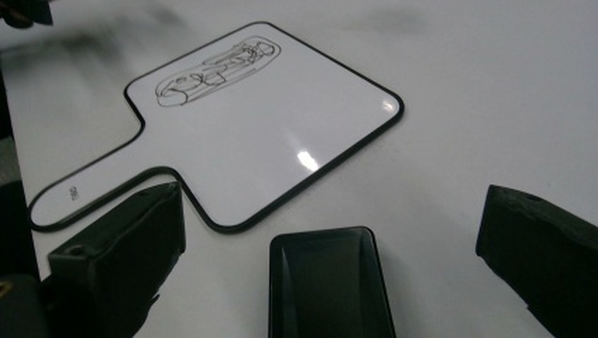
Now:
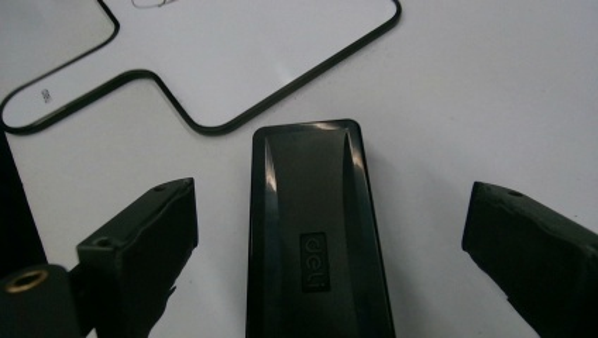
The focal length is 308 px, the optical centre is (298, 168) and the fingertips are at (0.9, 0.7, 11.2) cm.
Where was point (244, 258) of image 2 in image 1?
out of view
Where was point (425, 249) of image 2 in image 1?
out of view
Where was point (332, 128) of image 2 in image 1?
[346, 235]
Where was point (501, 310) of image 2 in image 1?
out of view
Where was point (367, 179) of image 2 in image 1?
[381, 277]
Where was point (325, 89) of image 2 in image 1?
[336, 185]
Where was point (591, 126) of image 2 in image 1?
out of view
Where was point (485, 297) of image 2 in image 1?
out of view
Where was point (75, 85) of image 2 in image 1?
[101, 182]
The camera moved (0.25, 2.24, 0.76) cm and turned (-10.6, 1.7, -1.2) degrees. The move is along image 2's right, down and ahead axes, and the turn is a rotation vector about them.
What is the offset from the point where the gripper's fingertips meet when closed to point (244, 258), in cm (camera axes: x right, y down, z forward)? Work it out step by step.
In image 1: out of view, so can't triangulate
Estimated depth: about 13.9 cm
Right of the camera = (x - centre x) * depth / focal length = (244 - 298) * 13.9 / 308 = -2.4 cm
Down from the camera = (y - centre y) * depth / focal length = (258 - 168) * 13.9 / 308 = 4.1 cm
Offset = (right, down, depth) - fingertips = (-2.4, 4.1, 13.9) - (0.9, 0.7, 11.2) = (-3.3, 3.4, 2.7) cm
Between the fingers? no
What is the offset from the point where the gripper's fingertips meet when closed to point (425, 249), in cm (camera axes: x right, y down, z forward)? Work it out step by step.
In image 1: out of view, so can't triangulate
Estimated depth: about 13.2 cm
Right of the camera = (x - centre x) * depth / focal length = (425 - 298) * 13.2 / 308 = 5.4 cm
Down from the camera = (y - centre y) * depth / focal length = (249 - 168) * 13.2 / 308 = 3.5 cm
Offset = (right, down, depth) - fingertips = (5.4, 3.5, 13.2) - (0.9, 0.7, 11.2) = (4.5, 2.8, 2.0) cm
Between the fingers? no
